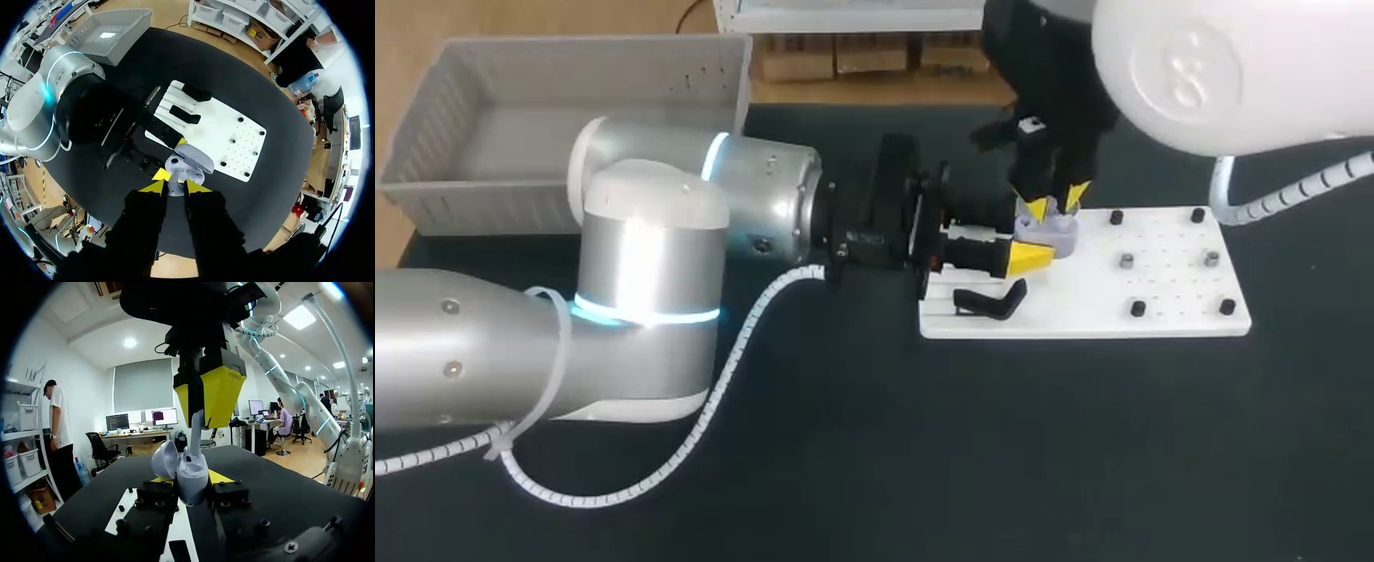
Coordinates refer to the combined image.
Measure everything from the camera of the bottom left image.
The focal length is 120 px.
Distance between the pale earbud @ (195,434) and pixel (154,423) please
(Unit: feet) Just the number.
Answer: 8.7
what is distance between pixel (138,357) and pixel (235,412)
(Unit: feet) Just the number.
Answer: 8.3
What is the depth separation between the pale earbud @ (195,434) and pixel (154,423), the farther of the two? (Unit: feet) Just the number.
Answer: 8.2
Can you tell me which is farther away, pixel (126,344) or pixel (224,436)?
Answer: pixel (224,436)
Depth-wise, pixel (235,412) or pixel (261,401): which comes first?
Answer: pixel (235,412)
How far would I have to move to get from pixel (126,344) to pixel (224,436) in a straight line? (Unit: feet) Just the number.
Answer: 10.1
